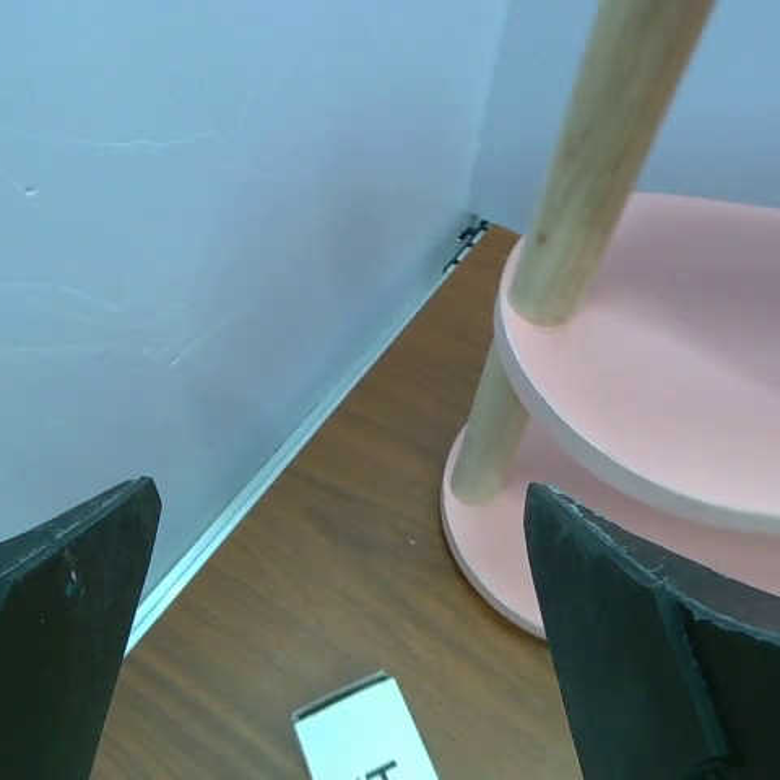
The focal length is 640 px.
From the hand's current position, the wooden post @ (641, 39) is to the right.
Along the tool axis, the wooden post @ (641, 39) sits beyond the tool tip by 0.105 meters.
